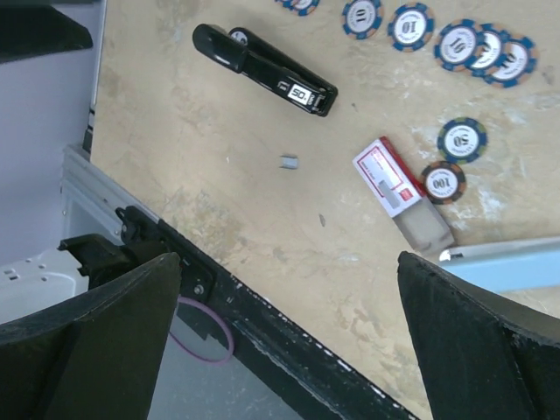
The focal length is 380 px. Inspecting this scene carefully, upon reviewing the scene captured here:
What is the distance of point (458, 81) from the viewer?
317mm

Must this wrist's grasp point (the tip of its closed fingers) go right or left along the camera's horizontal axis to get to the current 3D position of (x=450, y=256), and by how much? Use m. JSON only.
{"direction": "right", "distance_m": 0.143}

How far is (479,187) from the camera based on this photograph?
1.061 ft

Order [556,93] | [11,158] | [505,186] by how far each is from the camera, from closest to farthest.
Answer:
1. [556,93]
2. [505,186]
3. [11,158]

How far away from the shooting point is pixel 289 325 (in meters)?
0.475

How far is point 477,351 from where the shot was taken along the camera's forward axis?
8.6cm

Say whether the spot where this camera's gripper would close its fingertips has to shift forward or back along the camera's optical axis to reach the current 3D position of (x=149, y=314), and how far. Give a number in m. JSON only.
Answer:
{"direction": "back", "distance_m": 0.031}

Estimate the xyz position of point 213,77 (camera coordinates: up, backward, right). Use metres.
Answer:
(0.162, -0.468, -0.081)

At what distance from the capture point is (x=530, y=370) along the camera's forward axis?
0.217ft

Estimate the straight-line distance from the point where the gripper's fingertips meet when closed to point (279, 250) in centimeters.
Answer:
31.6

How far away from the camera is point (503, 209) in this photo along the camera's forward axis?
0.316 metres

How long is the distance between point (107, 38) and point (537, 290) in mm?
630

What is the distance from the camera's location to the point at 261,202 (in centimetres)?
46.4

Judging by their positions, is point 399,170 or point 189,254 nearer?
point 399,170

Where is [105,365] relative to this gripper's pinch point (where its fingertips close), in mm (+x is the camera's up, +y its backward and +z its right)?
(-9, 57, -43)

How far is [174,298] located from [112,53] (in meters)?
0.546

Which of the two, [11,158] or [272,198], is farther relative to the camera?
[11,158]

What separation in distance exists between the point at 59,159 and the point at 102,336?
71.2cm

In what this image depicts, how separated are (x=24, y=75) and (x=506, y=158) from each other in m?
0.652

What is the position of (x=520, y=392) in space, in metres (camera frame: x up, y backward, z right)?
(-0.034, -0.069, 0.045)

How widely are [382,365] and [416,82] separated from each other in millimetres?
295

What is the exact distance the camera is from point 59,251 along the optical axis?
478mm

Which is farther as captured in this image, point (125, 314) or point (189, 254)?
point (189, 254)

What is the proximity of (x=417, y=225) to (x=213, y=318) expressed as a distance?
1.083ft

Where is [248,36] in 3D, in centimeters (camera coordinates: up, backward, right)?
(18.9, -41.5, -3.4)

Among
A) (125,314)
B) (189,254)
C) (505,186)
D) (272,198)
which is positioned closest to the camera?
(125,314)

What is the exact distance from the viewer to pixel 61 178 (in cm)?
71.6
